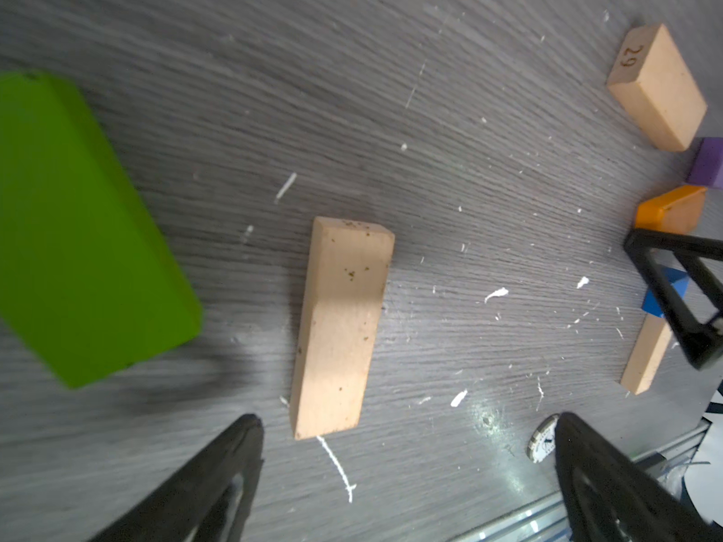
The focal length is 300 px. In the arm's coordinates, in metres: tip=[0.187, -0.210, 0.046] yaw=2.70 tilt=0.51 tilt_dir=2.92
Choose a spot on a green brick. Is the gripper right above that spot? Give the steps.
Green brick: pixel (69, 264)
Where the gripper would land: (366, 378)
Error right in the image: about -0.068 m
Error up in the image: about 0.057 m
Image right, in the arm's axes = (cos(yaw), sin(yaw)) = (cos(2.70), sin(2.70)) = (-0.904, 0.427)
Image up, in the arm's axes = (-sin(yaw), cos(yaw)) = (-0.427, -0.904)
Move = error right * image right + error up * image up = -0.068 * (-0.904, 0.427) + 0.057 * (-0.427, -0.904) = (0.037, -0.081) m
New position = tip + move = (0.187, -0.210) + (0.037, -0.081) = (0.224, -0.291) m
Length of the move = sqrt(0.037^2 + (-0.081)^2) = 0.089 m
Lined up (within 0.02 m)? 0.089 >= 0.02, so no
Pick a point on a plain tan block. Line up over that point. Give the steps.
Plain tan block: pixel (651, 83)
Where the gripper would land: (366, 378)
Error right in the image: about 0.140 m
Error up in the image: about 0.103 m
Image right, in the arm's axes = (cos(yaw), sin(yaw)) = (cos(2.70), sin(2.70)) = (-0.904, 0.427)
Image up, in the arm's axes = (-sin(yaw), cos(yaw)) = (-0.427, -0.904)
Move = error right * image right + error up * image up = 0.140 * (-0.904, 0.427) + 0.103 * (-0.427, -0.904) = (-0.171, -0.033) m
New position = tip + move = (0.187, -0.210) + (-0.171, -0.033) = (0.016, -0.243) m
Length of the move = sqrt((-0.171)^2 + (-0.033)^2) = 0.174 m
Lined up before moving (within 0.02 m)? 0.174 >= 0.02, so no
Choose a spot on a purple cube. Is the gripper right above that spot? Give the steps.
Purple cube: pixel (717, 161)
Where the gripper would land: (366, 378)
Error right in the image: about 0.253 m
Error up in the image: about 0.068 m
Image right, in the arm's axes = (cos(yaw), sin(yaw)) = (cos(2.70), sin(2.70)) = (-0.904, 0.427)
Image up, in the arm's axes = (-sin(yaw), cos(yaw)) = (-0.427, -0.904)
Move = error right * image right + error up * image up = 0.253 * (-0.904, 0.427) + 0.068 * (-0.427, -0.904) = (-0.258, 0.047) m
New position = tip + move = (0.187, -0.210) + (-0.258, 0.047) = (-0.071, -0.163) m
Length of the move = sqrt((-0.258)^2 + 0.047^2) = 0.262 m
Lined up (within 0.02 m)? 0.262 >= 0.02, so no
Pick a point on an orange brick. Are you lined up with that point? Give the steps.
Orange brick: pixel (669, 213)
Where the gripper would land: (366, 378)
Error right in the image: about 0.198 m
Error up in the image: about 0.040 m
Image right, in the arm's axes = (cos(yaw), sin(yaw)) = (cos(2.70), sin(2.70)) = (-0.904, 0.427)
Image up, in the arm's axes = (-sin(yaw), cos(yaw)) = (-0.427, -0.904)
Move = error right * image right + error up * image up = 0.198 * (-0.904, 0.427) + 0.040 * (-0.427, -0.904) = (-0.196, 0.048) m
New position = tip + move = (0.187, -0.210) + (-0.196, 0.048) = (-0.009, -0.162) m
Length of the move = sqrt((-0.196)^2 + 0.048^2) = 0.202 m
Lined up (within 0.02 m)? 0.202 >= 0.02, so no
